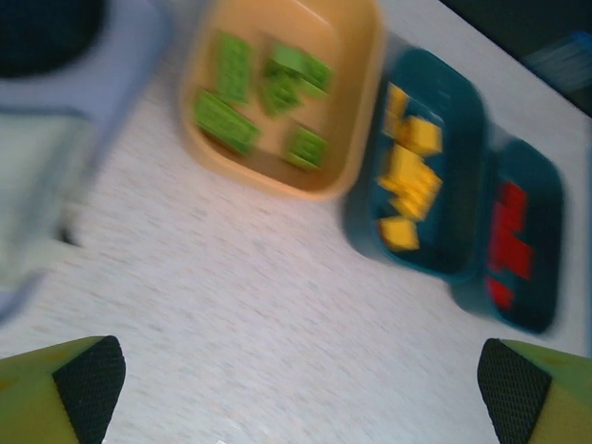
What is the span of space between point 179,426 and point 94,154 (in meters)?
0.231

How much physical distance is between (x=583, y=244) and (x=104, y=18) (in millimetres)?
802

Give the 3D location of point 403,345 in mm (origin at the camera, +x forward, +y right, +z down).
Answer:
(432, 126, 144)

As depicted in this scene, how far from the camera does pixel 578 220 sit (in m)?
0.668

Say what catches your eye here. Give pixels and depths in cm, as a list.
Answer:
- black bowl [37, 22]: 27.7 cm
- yellow-orange tub [357, 108]: 36.8 cm
- lavender tray [95, 89]: 29.9 cm

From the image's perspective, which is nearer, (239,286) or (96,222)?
(96,222)

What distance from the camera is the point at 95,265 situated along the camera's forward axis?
288 millimetres

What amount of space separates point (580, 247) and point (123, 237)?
2.446ft

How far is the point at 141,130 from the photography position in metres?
0.316

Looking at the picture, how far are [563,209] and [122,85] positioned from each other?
1.890 feet

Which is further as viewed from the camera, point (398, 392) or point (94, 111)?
point (398, 392)

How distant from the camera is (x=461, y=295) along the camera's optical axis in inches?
18.19

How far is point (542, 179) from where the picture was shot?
0.536 m

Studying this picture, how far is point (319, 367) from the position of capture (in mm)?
375

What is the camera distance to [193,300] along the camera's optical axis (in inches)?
12.64

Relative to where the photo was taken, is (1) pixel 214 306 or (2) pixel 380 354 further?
(2) pixel 380 354

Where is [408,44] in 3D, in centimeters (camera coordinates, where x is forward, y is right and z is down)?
(49.6, 15.2, -24.0)

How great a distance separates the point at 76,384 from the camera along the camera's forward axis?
0.075 m
